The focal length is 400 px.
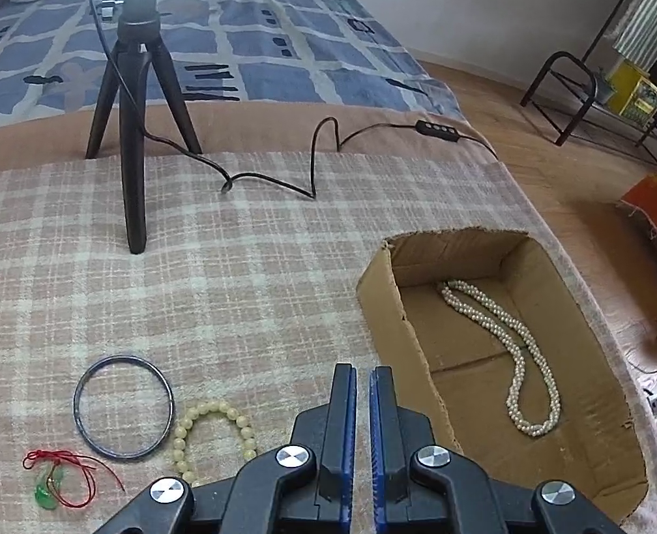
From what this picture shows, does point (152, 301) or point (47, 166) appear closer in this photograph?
point (152, 301)

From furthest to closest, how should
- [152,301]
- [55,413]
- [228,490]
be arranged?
[152,301] > [55,413] > [228,490]

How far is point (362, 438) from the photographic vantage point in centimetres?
25.5

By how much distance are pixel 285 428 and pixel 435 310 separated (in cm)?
15.9

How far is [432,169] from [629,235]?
4.384 feet

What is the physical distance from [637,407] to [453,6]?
5.643 feet

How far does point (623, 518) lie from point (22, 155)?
2.019 ft

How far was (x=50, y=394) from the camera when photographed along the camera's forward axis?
0.209 m

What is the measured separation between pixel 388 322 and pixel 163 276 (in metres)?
0.169

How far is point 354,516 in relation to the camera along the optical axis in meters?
0.217

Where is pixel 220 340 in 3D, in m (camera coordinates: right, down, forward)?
(-0.075, 0.050, 0.270)

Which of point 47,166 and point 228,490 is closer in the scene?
point 228,490

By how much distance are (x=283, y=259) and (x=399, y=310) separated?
4.77 inches

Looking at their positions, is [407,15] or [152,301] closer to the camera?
[152,301]

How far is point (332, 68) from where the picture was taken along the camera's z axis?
2.033 feet

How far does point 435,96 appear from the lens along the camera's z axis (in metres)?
0.656

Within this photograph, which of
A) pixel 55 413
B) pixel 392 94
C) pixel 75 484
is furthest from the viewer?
pixel 392 94

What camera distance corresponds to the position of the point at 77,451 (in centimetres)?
19.4

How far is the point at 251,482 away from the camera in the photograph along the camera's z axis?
7.0 cm

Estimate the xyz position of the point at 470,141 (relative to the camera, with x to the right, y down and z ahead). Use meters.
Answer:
(0.209, -0.190, 0.555)

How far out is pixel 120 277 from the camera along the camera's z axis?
0.277 metres

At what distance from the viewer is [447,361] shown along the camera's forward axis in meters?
0.299

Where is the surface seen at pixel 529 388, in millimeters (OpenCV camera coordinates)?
(172, 105, 305)
